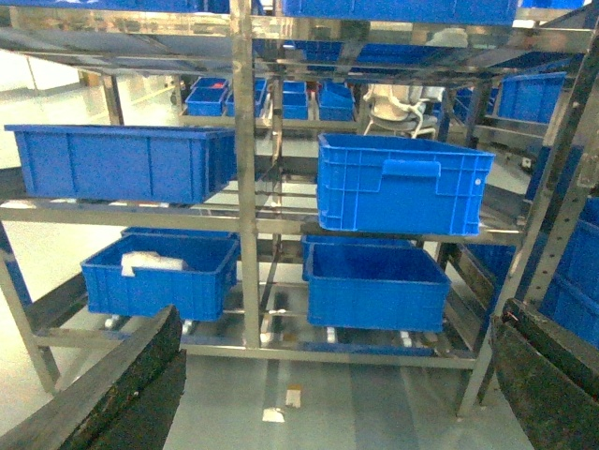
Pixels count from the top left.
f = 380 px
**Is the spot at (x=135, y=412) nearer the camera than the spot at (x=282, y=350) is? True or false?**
true

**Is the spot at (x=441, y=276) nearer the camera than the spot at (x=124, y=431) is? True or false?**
false

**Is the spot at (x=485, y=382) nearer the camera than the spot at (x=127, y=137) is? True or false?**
false

